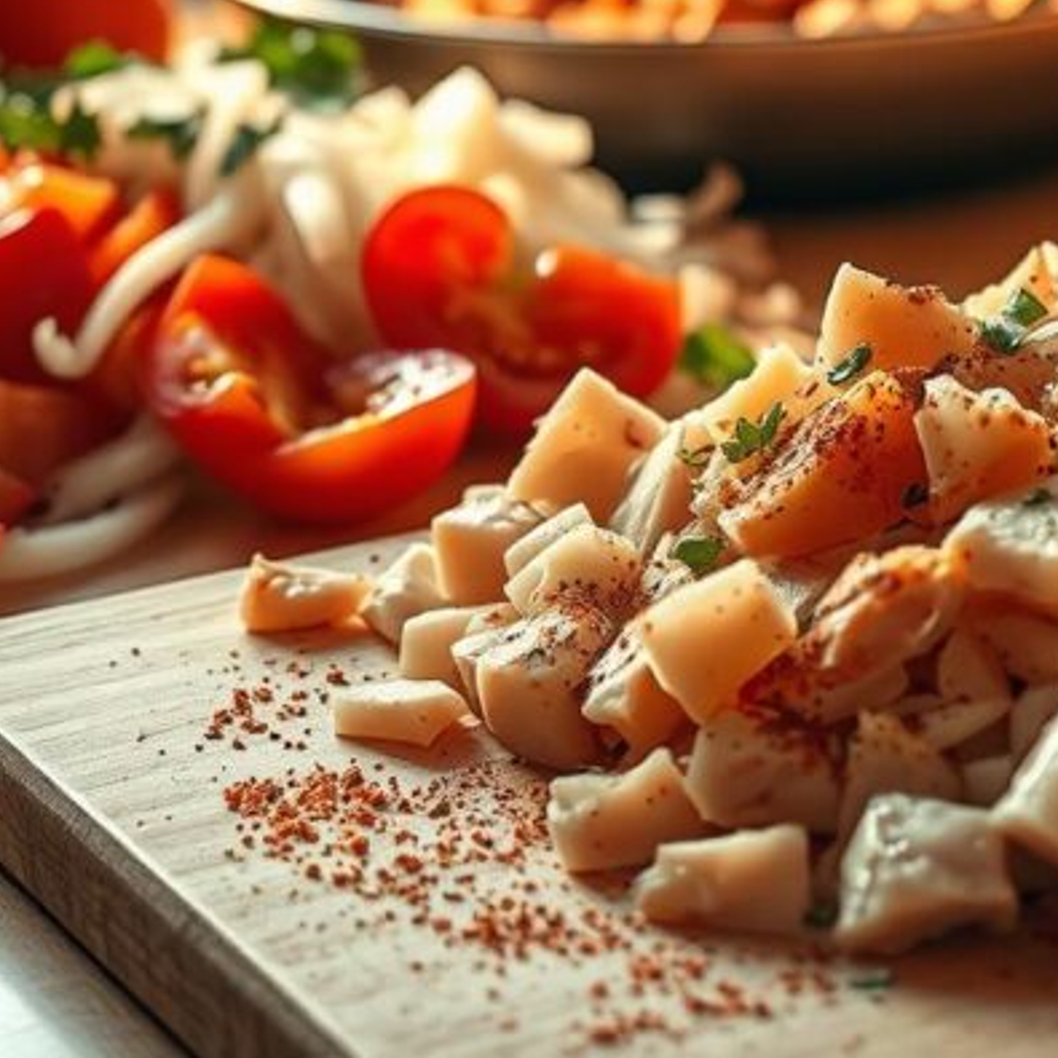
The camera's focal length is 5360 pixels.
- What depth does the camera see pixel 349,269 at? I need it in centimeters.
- About 98 centimeters
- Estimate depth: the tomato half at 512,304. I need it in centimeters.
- About 99 centimeters
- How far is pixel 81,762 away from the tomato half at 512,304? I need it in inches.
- About 8 inches
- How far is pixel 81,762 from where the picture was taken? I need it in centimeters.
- About 82 centimeters
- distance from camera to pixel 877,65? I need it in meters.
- About 1.06 meters
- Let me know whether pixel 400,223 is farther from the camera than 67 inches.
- No
